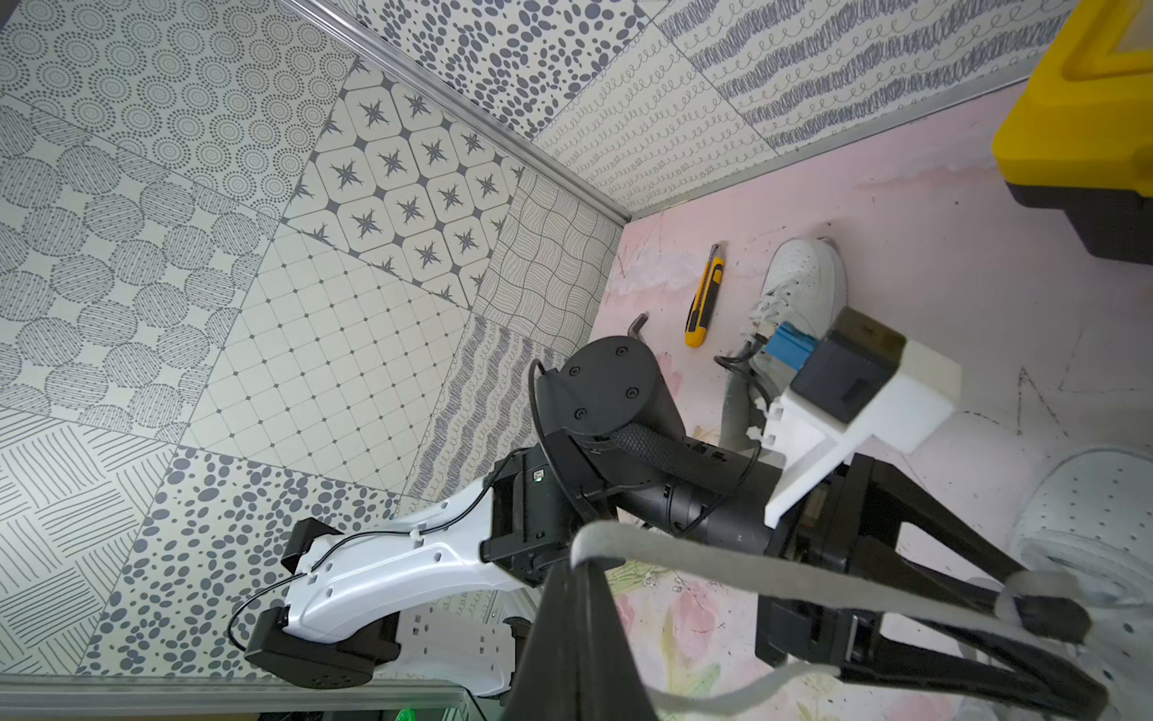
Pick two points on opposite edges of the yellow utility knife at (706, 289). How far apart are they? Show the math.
True size ≈ 15.3 cm
Opposite edges: (691, 346), (719, 246)
Size in the image = √((719 − 691)² + (346 − 246)²) = 104 px
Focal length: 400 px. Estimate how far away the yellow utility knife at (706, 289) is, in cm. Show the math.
Distance from the camera = focal length × true size ÷ size in the image = 400 × 15.3 ÷ 104 = 58.8 cm
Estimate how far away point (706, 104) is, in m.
0.58
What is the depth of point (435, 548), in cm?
27.0
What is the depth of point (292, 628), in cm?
29.6
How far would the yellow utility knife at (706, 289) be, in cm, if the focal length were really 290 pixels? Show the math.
Distance from the camera = focal length × true size ÷ size in the image = 290 × 15.3 ÷ 104 = 42.7 cm
